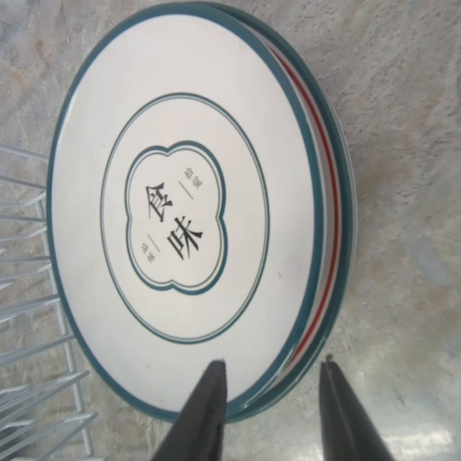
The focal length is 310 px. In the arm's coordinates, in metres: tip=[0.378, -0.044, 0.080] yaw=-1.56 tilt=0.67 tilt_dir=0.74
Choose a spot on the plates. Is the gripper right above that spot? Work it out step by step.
Plates: at (182, 201)
Going straight down, the gripper lands at: (301, 346)
Gap right in the picture: about -0.068 m
Gap up in the picture: about 0.052 m
Picture right, in the arm's axes = (cos(yaw), sin(yaw)) = (cos(-1.56), sin(-1.56)) = (0.011, -1.000)
Picture up, in the arm's axes = (-sin(yaw), cos(yaw)) = (1.000, 0.011)
Move = gap right * picture right + gap up * picture up = -0.068 * (0.011, -1.000) + 0.052 * (1.000, 0.011) = (0.051, 0.069) m
New position = tip + move = (0.378, -0.044) + (0.051, 0.069) = (0.429, 0.025) m
Distance to move = sqrt(0.051^2 + 0.069^2) = 0.086 m
Lined up (within 0.02 m)? 0.086 >= 0.02, so no
